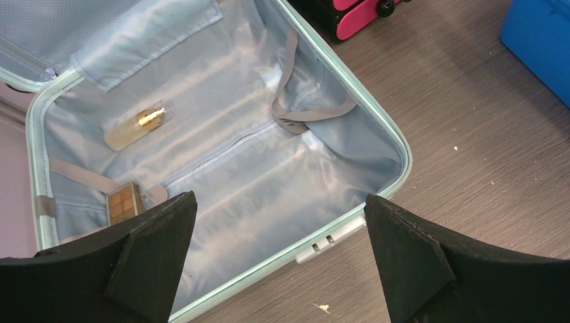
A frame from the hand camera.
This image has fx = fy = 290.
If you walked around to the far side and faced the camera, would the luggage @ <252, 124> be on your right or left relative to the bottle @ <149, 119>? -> left
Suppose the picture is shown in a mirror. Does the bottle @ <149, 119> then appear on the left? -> no
